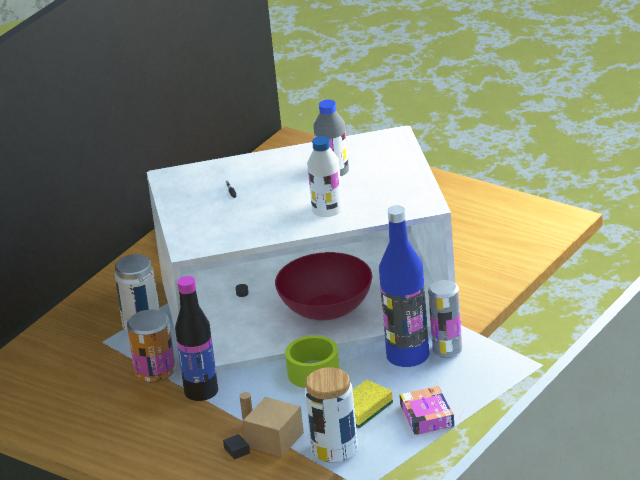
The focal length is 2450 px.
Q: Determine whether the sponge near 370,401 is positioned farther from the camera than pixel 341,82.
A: nope
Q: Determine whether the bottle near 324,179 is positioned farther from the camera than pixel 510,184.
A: nope
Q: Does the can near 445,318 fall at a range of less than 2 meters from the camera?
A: nope
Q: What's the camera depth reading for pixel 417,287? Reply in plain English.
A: That's 4.20 meters.
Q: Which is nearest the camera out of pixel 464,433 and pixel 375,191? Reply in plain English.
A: Closer: pixel 375,191
